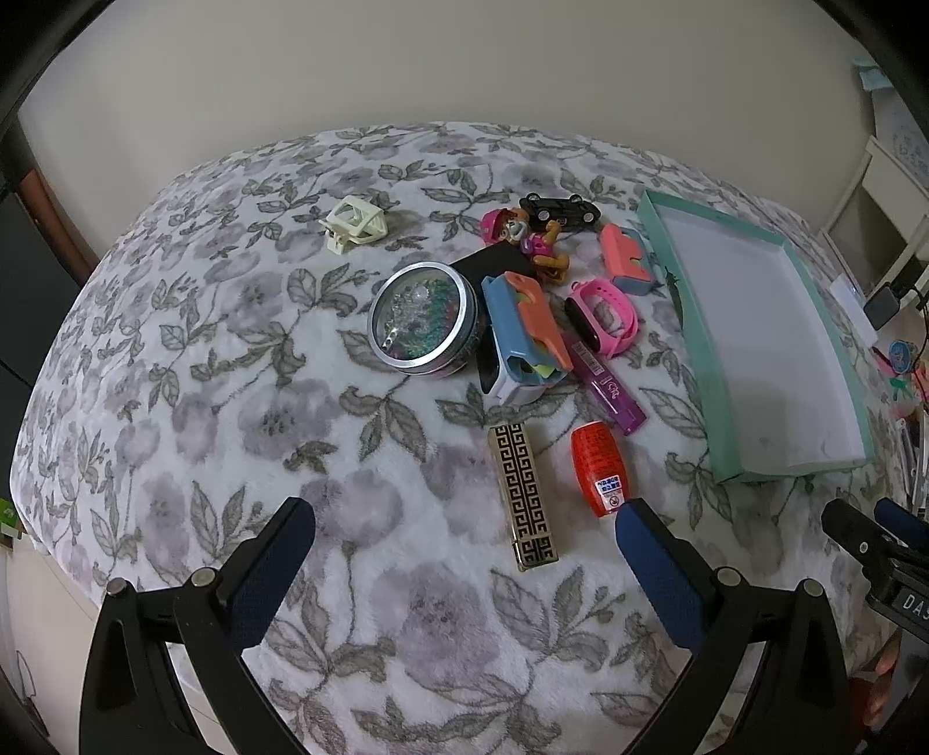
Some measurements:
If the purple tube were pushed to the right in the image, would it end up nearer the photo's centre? No.
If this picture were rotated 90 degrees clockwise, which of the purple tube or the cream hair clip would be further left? The purple tube.
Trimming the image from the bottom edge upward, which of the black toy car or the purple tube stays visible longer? The black toy car.
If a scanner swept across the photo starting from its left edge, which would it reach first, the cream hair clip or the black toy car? The cream hair clip.
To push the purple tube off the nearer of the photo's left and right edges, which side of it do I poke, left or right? Left.
